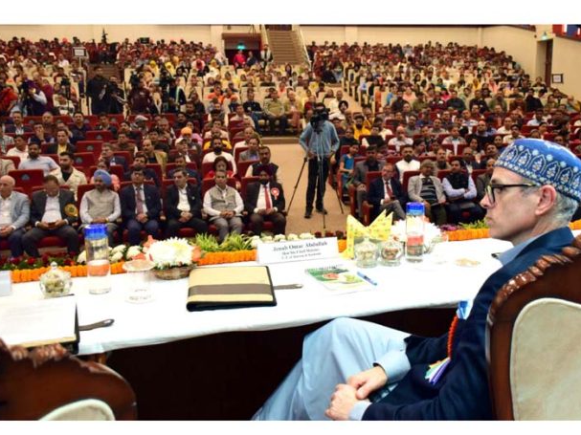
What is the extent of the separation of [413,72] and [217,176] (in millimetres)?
12671

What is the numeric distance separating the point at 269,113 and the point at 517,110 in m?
4.83

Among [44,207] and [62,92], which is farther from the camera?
[62,92]

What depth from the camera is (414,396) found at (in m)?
1.74

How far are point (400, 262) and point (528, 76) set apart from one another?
57.6 feet

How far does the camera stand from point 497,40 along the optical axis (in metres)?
21.5

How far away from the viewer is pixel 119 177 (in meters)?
6.81

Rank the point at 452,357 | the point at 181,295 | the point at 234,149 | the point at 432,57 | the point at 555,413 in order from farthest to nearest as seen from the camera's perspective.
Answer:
the point at 432,57 > the point at 234,149 > the point at 181,295 > the point at 452,357 > the point at 555,413

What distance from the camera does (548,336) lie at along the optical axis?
3.66 feet

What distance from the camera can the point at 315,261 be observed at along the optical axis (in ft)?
9.46

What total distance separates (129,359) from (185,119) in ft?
25.8

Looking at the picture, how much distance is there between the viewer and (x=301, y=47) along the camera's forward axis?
68.5 ft

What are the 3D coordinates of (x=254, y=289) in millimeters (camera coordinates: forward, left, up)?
(2445, 138, -273)

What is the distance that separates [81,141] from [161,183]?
96.9 inches

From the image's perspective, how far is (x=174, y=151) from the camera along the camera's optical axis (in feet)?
24.5

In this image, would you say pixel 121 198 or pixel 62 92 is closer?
pixel 121 198

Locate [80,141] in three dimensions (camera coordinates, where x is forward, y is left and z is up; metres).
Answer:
(8.76, 2.83, 1.03)

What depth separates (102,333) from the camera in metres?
2.13

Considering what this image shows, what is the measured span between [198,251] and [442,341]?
1.18 meters

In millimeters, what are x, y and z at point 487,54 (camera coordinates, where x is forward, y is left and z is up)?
(20439, -6300, 5230)

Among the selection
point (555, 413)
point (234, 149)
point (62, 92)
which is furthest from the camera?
point (62, 92)

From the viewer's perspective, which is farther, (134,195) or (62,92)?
(62,92)

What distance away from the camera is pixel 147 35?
22.0m
